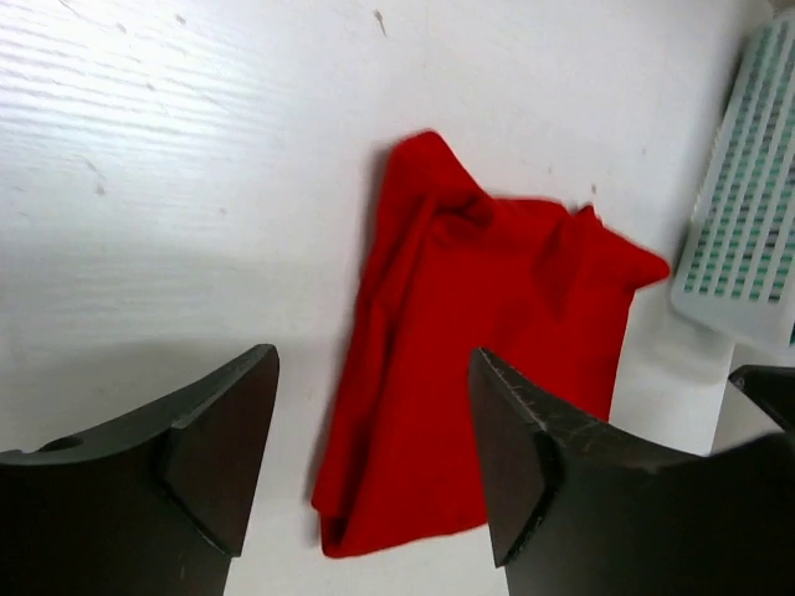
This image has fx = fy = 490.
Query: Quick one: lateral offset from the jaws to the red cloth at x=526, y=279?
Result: 8.7 centimetres right
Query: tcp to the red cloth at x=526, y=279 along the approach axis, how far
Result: 11.4 centimetres
